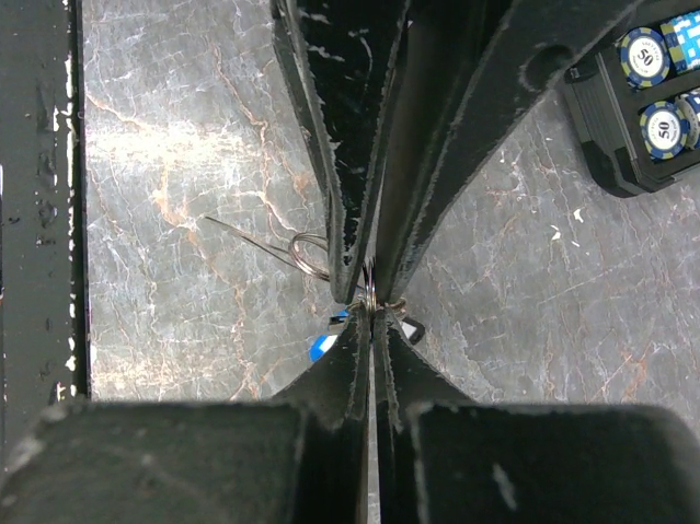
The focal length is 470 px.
Q1. For the log: distance between the point at column 209, row 96 and the point at column 45, row 365 in centimetres? Leave out the unit.
A1. 19.9

Q2. For the log: distance between the point at column 151, row 272 and the point at column 132, row 71 in centimetres? Leave out the unit.
A2. 13.1

Q3. For the log: distance between the point at column 423, row 302 and the point at column 382, row 313 in centimetres? Leave out the unit.
A3. 21.1

Q4. Need the farther of the point at column 382, row 313 and the point at column 132, row 71 from the camera.
A4. point at column 132, row 71

Q5. The point at column 209, row 96 — depth in centimetres? Leave out the unit.
A5. 31.9

Q6. What's the depth of the point at column 687, row 360 in this frame in centimetres? Leave out the unit.
A6. 37.3

Q7. Camera distance of the point at column 151, row 272 in centimetres? Leave out the unit.
A7. 31.3

